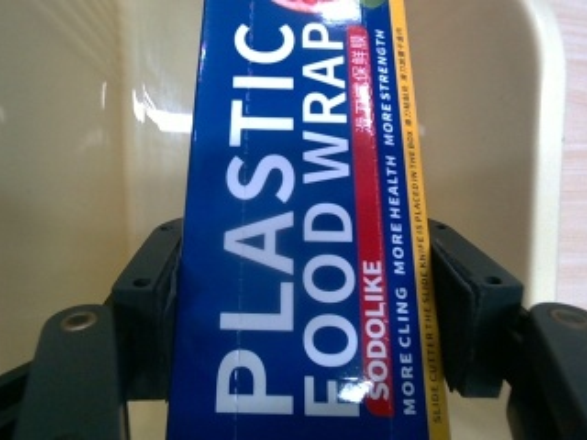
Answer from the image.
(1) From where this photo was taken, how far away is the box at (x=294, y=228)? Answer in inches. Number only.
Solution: 3.5
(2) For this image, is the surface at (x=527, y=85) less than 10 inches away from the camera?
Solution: Yes.
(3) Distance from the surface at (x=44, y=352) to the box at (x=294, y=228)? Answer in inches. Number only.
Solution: 2.1
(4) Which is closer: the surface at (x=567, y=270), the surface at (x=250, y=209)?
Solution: surface at (x=250, y=209)
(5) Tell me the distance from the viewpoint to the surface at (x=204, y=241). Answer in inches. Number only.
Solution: 3.4
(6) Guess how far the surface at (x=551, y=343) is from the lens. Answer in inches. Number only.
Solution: 2.5
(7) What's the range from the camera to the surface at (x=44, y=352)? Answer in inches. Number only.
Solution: 2.3
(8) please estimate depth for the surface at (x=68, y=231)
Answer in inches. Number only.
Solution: 5.7
